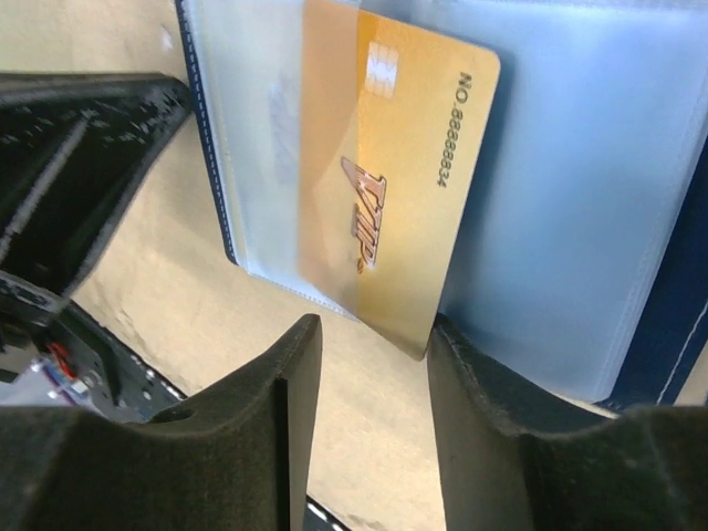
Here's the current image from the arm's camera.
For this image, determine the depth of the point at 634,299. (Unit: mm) 110 millimeters
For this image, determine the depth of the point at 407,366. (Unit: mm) 176 millimeters
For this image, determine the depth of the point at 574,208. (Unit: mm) 106 millimeters
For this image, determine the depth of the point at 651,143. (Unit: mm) 94 millimeters
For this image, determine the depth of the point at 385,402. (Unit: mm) 194 millimeters
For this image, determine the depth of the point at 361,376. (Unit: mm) 196 millimeters
